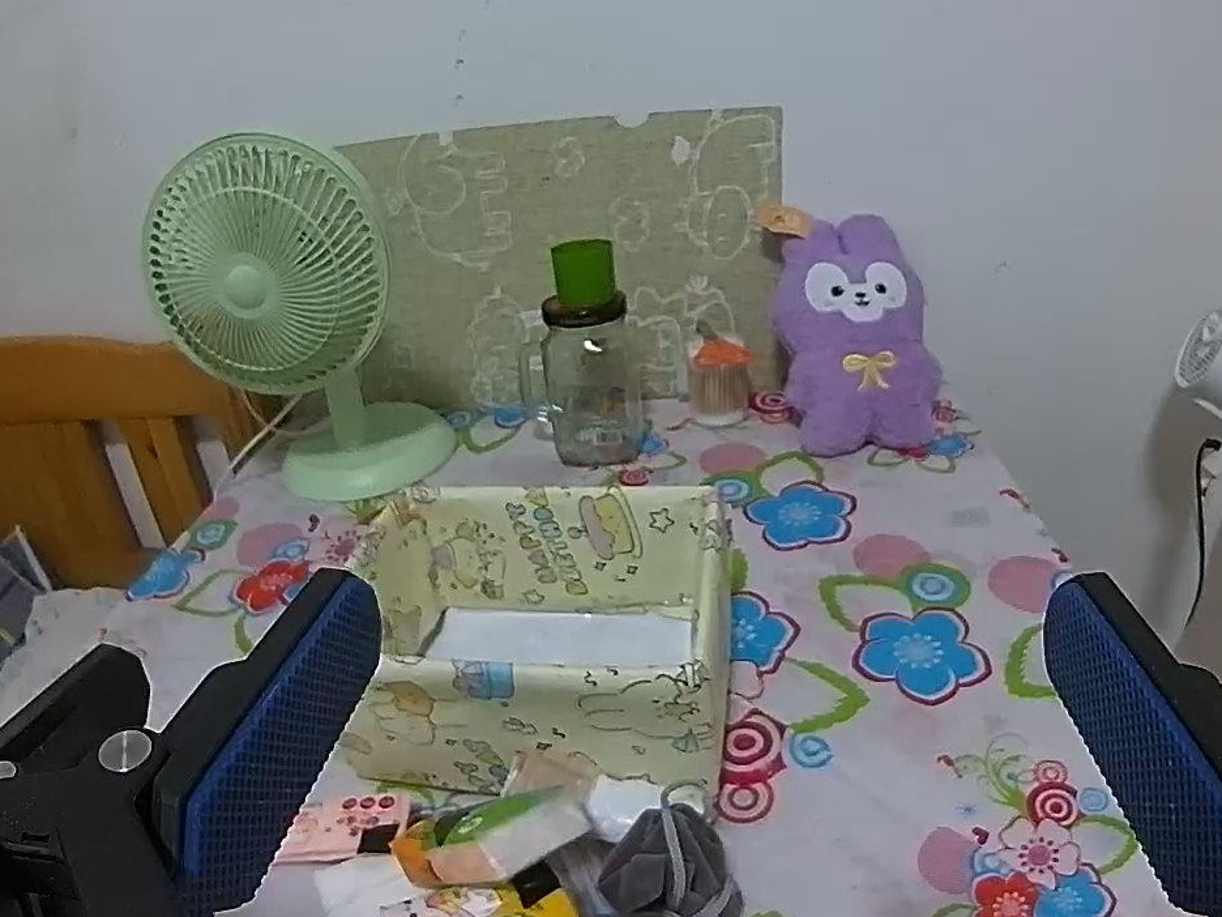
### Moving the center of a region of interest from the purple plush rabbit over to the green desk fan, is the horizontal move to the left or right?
left

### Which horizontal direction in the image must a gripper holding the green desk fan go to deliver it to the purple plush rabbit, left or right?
right

